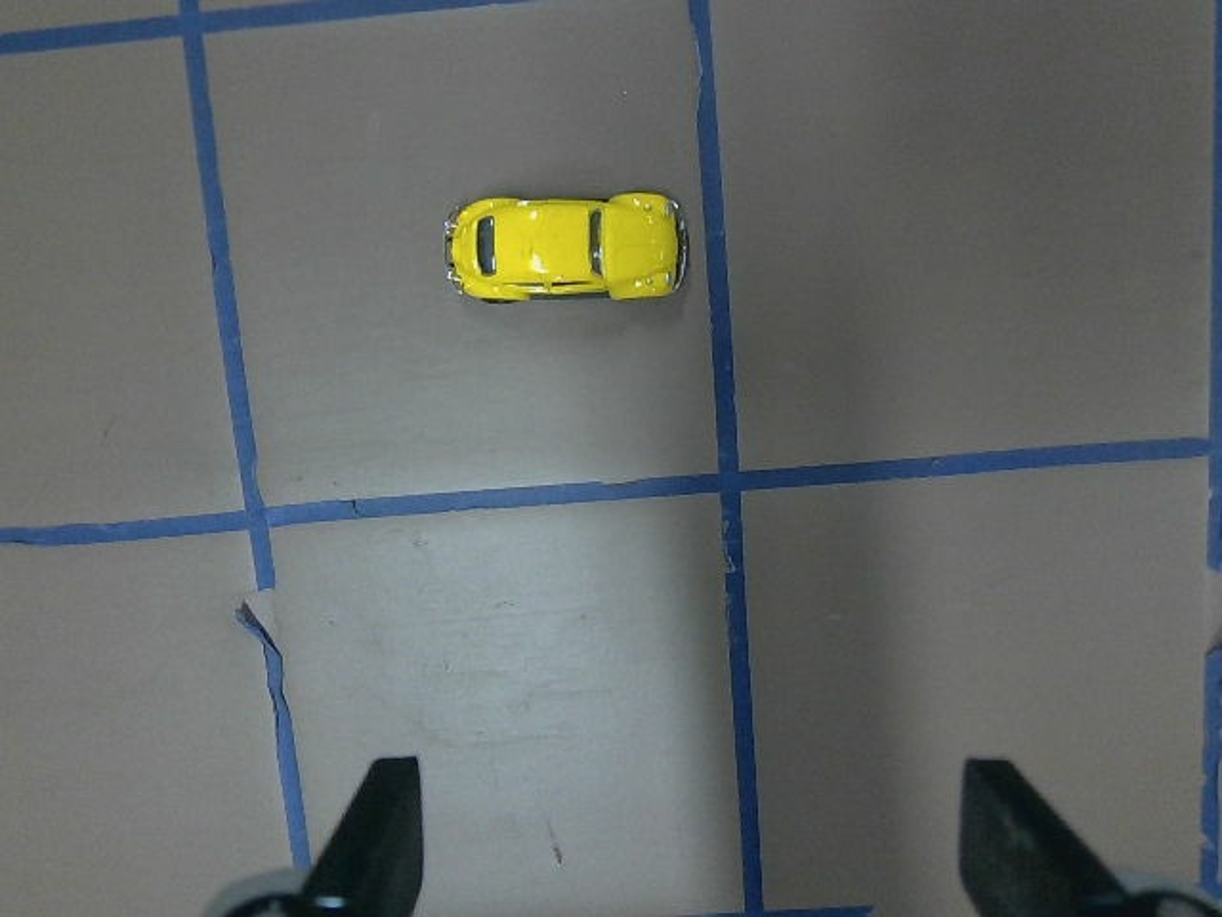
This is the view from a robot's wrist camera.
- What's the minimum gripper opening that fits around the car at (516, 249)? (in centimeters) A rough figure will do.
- The car at (516, 249): about 4 centimeters.
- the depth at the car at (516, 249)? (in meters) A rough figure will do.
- Its depth is about 0.40 meters.
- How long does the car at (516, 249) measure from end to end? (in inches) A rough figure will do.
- Estimated 4 inches.
